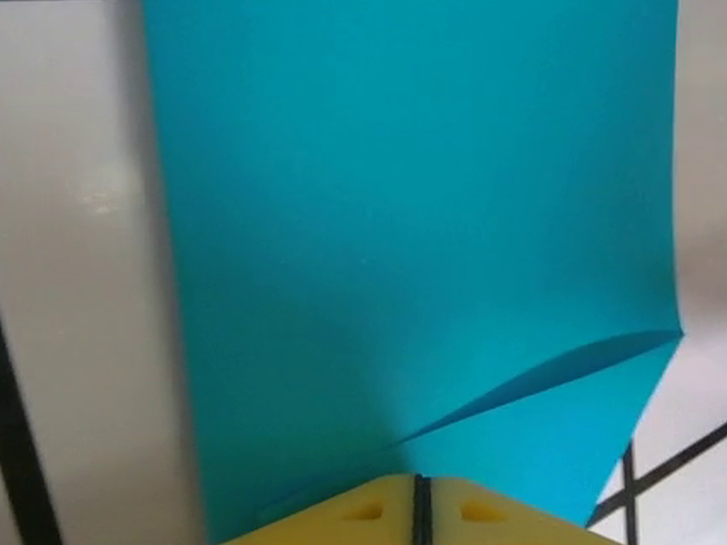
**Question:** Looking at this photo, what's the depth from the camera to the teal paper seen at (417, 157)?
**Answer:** about 9.7 centimetres

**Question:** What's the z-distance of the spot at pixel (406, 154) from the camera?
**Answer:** about 9.6 centimetres

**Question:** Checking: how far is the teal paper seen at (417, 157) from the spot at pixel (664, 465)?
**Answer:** about 9.2 centimetres

